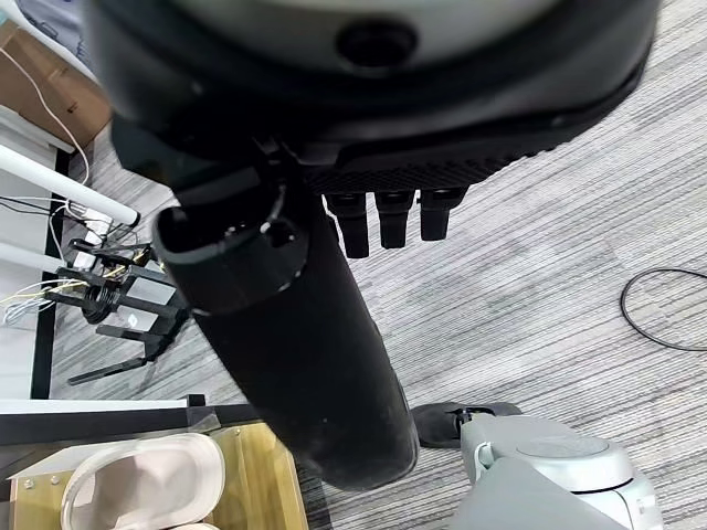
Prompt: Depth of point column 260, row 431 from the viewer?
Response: 56.8cm.

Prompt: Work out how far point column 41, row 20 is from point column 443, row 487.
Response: 176.8cm.

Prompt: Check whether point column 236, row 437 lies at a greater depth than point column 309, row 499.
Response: No.

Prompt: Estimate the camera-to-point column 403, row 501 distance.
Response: 59.1cm.

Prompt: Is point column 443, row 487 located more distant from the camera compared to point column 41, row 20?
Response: No.

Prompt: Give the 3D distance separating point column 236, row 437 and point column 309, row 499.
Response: 23.4cm.

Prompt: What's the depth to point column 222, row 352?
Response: 6.7cm.

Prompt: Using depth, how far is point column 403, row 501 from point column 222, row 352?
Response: 66.1cm.

